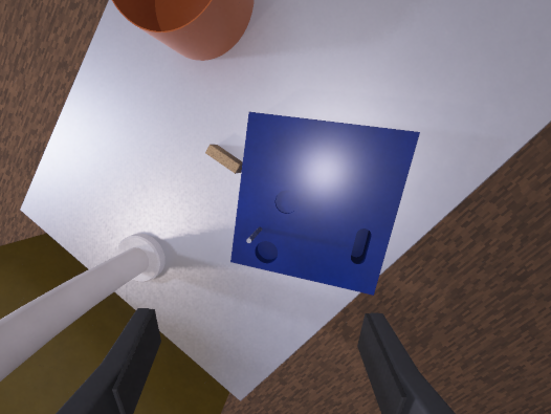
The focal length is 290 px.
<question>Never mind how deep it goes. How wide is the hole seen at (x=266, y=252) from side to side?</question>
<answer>3 cm.</answer>
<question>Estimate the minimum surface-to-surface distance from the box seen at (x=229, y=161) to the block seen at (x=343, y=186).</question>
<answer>1 cm.</answer>
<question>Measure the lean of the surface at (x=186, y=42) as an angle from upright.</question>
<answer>1°.</answer>
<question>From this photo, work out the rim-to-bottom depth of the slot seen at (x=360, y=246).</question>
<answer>3 cm.</answer>
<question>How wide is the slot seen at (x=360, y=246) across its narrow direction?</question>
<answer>2 cm.</answer>
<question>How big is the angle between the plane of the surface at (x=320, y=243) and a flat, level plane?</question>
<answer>0°.</answer>
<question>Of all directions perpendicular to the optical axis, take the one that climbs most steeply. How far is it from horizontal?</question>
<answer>14°.</answer>
